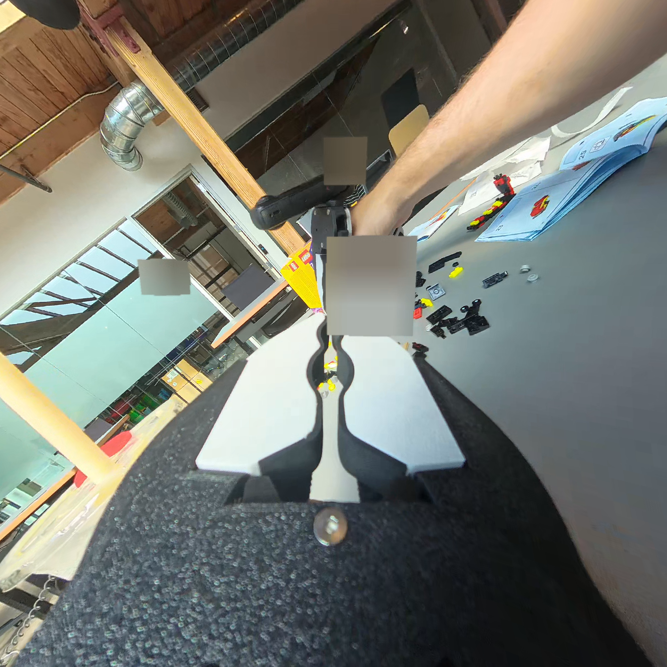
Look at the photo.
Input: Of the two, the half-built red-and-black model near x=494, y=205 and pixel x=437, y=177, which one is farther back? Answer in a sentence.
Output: For the half-built red-and-black model near x=494, y=205 versus pixel x=437, y=177, the deeper object is the half-built red-and-black model near x=494, y=205.
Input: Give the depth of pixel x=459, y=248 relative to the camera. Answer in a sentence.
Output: The camera sees pixel x=459, y=248 at a depth of 40.6 centimeters.
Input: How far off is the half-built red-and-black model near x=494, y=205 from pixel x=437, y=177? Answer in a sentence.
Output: From pixel x=437, y=177 to the half-built red-and-black model near x=494, y=205 it is 17.0 centimeters.
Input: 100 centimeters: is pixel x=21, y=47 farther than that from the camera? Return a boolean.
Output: True
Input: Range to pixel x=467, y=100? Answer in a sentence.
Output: The distance from the camera to pixel x=467, y=100 is 25.7 centimeters.
